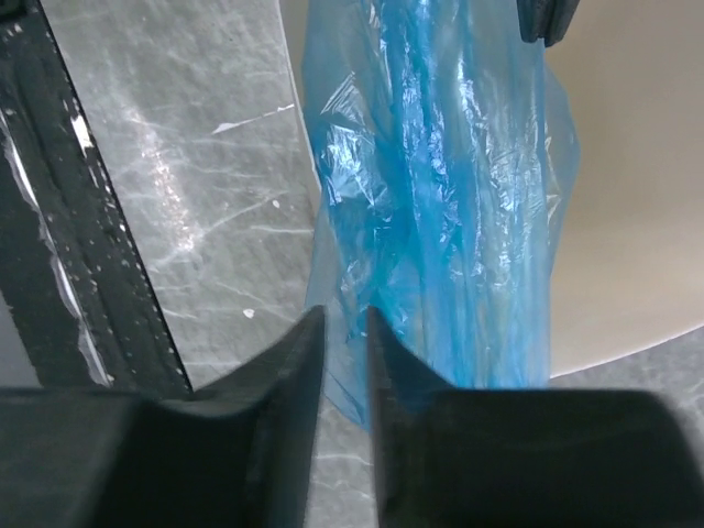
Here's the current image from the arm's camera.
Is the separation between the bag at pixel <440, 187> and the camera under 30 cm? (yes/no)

Yes.

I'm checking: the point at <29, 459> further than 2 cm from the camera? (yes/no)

Yes.

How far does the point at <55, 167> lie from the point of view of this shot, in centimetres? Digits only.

39.1

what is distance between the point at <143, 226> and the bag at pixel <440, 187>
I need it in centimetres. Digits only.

34.0

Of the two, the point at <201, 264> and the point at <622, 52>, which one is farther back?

point at <201, 264>

